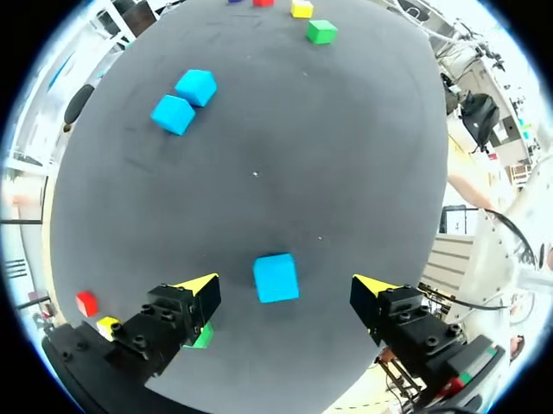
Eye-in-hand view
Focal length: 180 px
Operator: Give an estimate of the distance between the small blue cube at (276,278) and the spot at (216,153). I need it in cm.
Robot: Approx. 12.4 cm.
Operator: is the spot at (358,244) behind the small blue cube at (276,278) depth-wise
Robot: Yes.
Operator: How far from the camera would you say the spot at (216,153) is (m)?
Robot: Approx. 0.158 m.
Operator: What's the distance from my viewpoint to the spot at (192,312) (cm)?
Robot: Approx. 6.7 cm.
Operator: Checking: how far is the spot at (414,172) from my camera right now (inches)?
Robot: Approx. 6.7 in.
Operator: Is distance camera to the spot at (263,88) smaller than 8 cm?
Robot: No.
